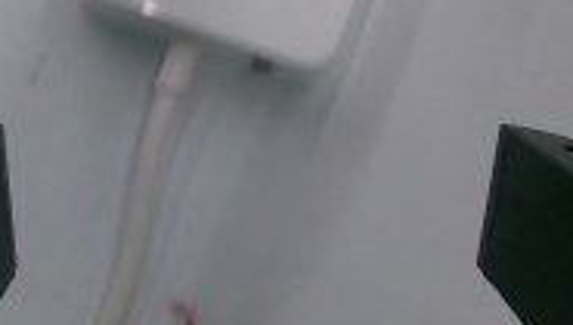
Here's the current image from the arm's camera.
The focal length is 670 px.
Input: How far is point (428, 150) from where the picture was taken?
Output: It's about 22.3 centimetres away.
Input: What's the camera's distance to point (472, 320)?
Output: Somewhere near 21.9 centimetres.
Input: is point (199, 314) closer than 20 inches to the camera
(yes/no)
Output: Yes
